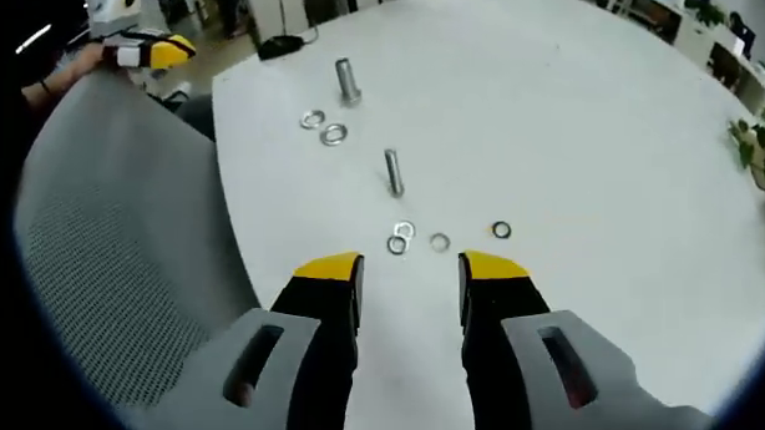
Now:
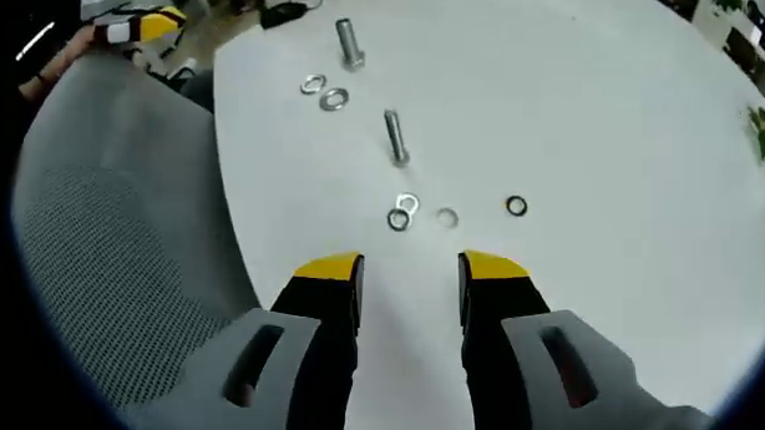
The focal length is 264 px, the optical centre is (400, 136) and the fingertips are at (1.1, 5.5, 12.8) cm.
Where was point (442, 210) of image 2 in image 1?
[435, 235]
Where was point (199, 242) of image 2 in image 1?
[205, 266]
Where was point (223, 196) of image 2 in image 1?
[229, 225]
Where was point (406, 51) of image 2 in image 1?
[400, 90]
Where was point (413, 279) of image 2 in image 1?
[410, 297]
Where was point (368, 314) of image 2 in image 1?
[367, 317]
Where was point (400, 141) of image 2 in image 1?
[398, 175]
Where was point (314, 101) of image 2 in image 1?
[314, 136]
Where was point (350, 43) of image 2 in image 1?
[348, 81]
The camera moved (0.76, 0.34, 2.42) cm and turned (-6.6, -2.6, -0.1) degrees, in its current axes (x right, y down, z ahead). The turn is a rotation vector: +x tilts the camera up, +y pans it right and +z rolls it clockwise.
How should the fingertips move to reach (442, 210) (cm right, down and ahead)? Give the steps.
Same point in image 1: (435, 235)
Lens distortion: small
Corrected for the turn = (435, 235) rotated by (6.6, 2.6, 0.1) degrees = (446, 202)
Parallax in y = 202 - 210 = -8 px, too small to triangulate
Depth ≈ 19.8 cm
Right of the camera ≈ 3.3 cm
Down from the camera ≈ 5.8 cm
Offset = (right, down, depth) - fingertips = (3.3, 5.8, 19.8) - (1.1, 5.5, 12.8) = (2.2, 0.3, 7.0) cm
Would closing now pinch that exact spot? no
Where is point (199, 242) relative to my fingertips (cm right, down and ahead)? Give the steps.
Same point in image 1: (205, 266)
Lens distortion: large, but it has little effect on this depth
Corrected for the turn = (205, 266) rotated by (6.6, 2.6, 0.1) degrees = (231, 227)
Parallax in x = 231 - 199 = 32 px
Pixels from centre = 231 - 400 = -169 px
Depth = (focal length × move right - pixels from centre × move ahead) / parallax = (264 × 0.76 - (-169) × 2.42) / 32 = (200.64 - (-408.98)) / 32 = 609.62 / 32 = 19.1 cm
Right of the camera ≈ -20.1 cm
Down from the camera ≈ 10.6 cm
Offset = (right, down, depth) - fingertips = (-20.1, 10.6, 19.1) - (1.1, 5.5, 12.8) = (-21.2, 5.1, 6.3) cm
Would closing now pinch that exact spot? no
